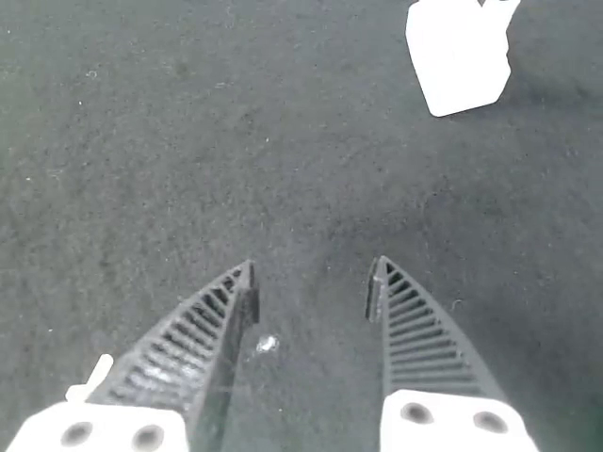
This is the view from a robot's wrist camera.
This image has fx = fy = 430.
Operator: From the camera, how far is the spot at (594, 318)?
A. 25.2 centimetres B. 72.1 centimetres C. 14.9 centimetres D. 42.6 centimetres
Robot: C
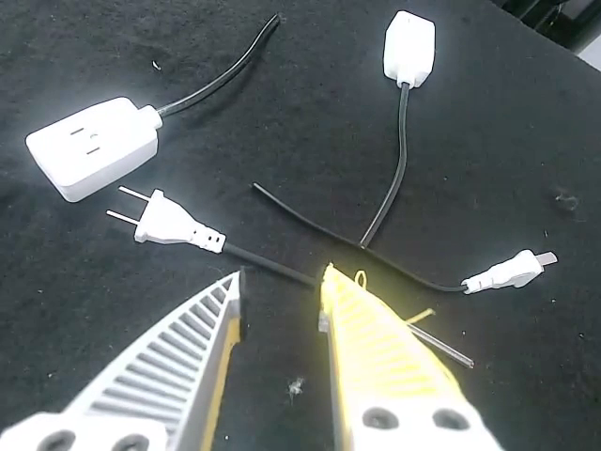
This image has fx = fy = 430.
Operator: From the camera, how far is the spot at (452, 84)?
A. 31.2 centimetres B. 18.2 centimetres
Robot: A
